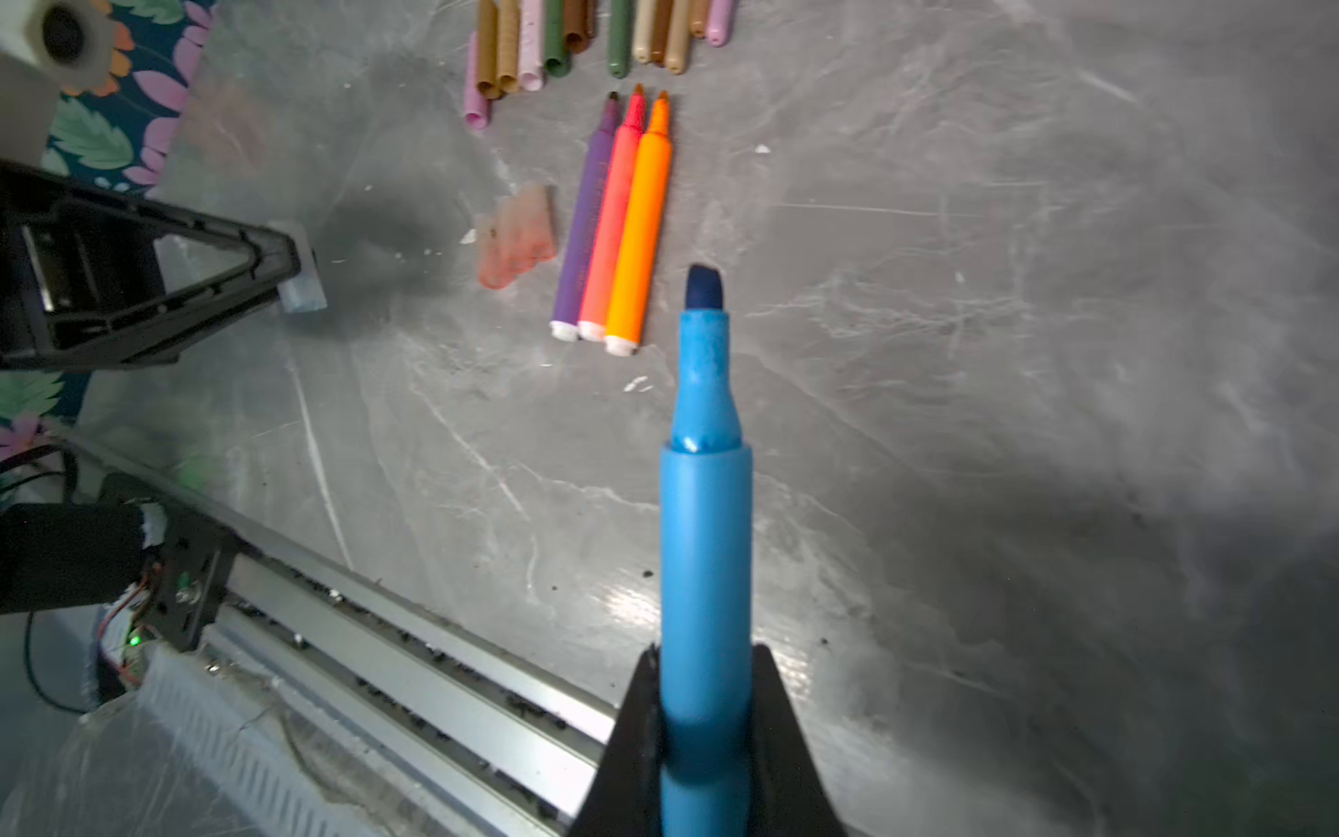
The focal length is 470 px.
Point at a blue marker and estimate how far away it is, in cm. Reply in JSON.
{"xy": [704, 457], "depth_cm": 6.7}
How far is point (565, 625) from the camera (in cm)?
20.6
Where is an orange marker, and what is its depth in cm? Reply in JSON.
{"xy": [634, 268], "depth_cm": 21.2}
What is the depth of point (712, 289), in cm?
7.2
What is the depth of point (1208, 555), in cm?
13.2
